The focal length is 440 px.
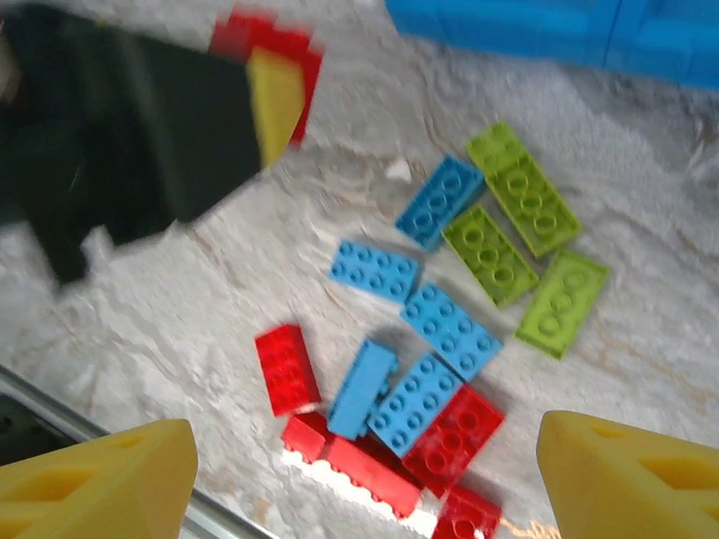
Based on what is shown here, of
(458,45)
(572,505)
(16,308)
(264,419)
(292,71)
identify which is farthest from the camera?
(16,308)

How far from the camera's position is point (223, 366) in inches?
14.56

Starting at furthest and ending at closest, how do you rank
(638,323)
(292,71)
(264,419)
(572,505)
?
(264,419)
(638,323)
(292,71)
(572,505)

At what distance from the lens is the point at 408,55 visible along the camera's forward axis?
36.2 centimetres

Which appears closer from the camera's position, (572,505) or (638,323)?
(572,505)

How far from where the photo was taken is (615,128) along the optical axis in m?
0.288

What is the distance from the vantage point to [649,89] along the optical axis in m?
0.285

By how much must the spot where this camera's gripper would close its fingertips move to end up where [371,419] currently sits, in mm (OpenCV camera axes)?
(6, 64, 198)

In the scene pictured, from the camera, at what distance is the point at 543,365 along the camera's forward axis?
277 mm

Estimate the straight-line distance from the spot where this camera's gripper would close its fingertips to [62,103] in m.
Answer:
0.105

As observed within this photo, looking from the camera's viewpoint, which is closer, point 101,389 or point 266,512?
point 266,512

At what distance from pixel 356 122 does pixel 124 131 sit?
0.275 meters

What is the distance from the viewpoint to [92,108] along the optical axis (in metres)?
0.108

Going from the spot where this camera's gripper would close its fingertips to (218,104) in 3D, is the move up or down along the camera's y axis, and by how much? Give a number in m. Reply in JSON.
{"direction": "up", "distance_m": 0.083}

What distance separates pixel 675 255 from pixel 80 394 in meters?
0.513

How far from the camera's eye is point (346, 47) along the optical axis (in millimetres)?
388

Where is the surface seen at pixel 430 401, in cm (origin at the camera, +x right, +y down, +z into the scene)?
(4.4, 8.4, 27.9)

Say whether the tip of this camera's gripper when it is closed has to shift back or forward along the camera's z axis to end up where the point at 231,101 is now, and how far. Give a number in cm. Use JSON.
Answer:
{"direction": "forward", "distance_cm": 3.7}

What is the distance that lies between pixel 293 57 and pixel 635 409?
261 mm

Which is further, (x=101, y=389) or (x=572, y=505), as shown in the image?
(x=101, y=389)

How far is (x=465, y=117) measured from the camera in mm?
331

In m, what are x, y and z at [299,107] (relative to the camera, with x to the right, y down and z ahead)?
(-0.023, -0.062, 0.165)

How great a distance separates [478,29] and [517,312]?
193 millimetres

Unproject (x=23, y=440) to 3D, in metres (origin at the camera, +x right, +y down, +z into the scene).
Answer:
(-0.317, 0.160, 0.407)

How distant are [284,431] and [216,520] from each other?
11.6cm

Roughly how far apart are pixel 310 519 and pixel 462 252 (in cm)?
21.9

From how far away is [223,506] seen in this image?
347 mm
